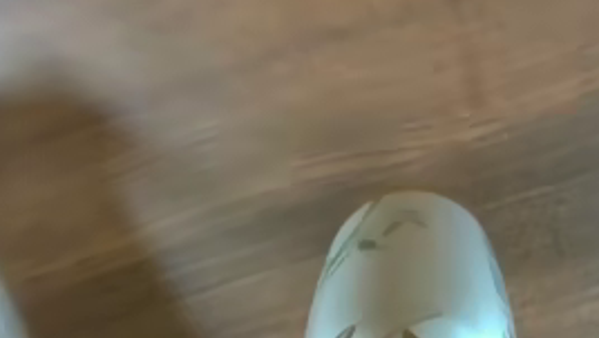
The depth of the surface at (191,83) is 280 millimeters.
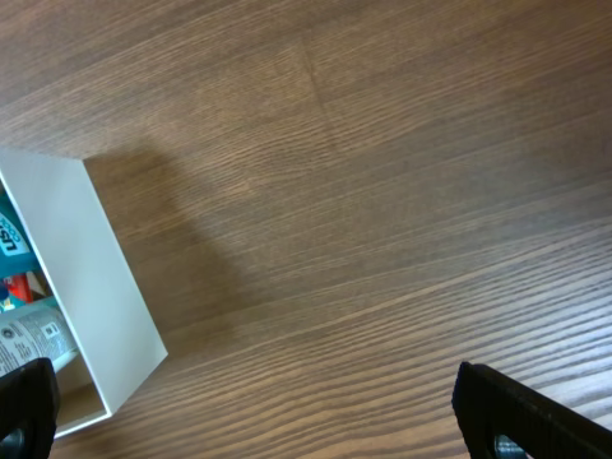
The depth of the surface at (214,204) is 338 millimeters.
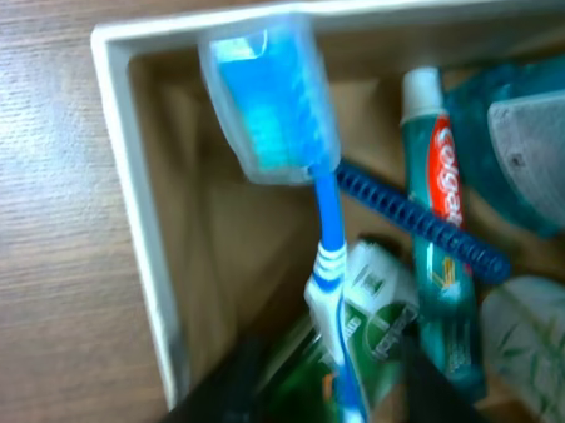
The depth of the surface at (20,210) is 194 millimeters.
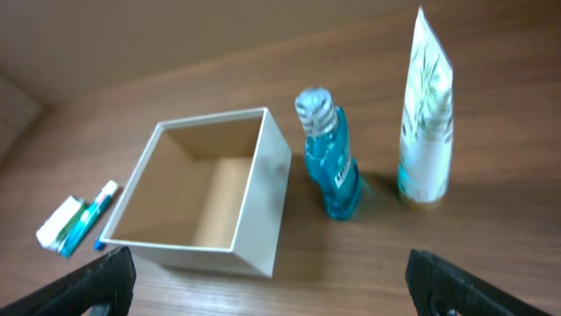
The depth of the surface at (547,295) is 246 millimeters.
